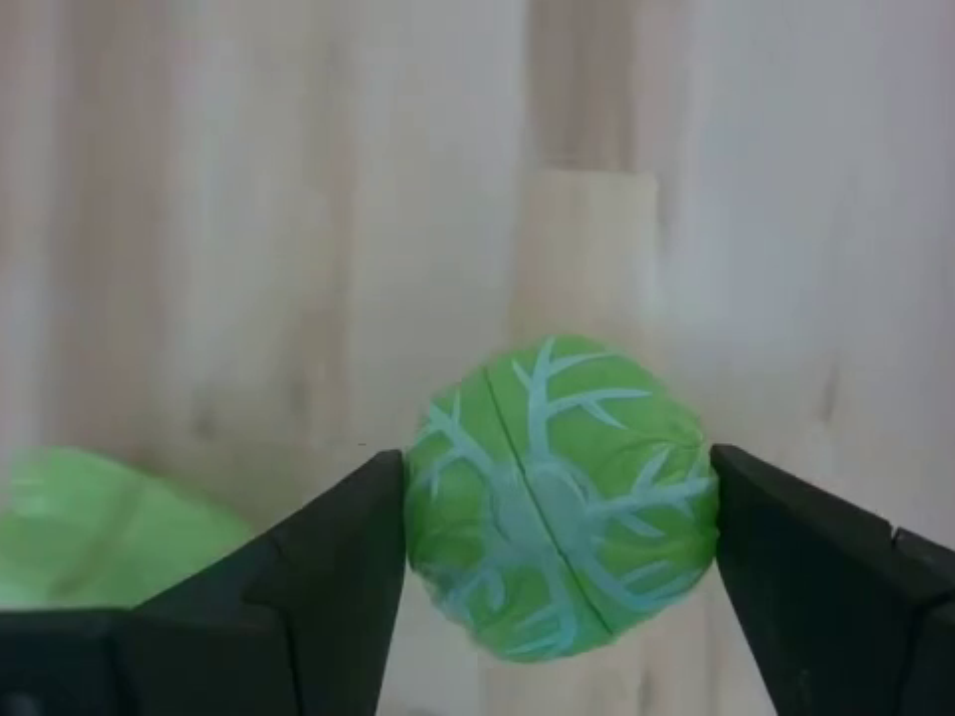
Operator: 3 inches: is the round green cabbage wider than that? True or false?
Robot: false
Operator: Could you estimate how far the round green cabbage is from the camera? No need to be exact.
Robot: I'd say 3 inches.
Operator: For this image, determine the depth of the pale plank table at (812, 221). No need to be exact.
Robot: Around 7 inches.
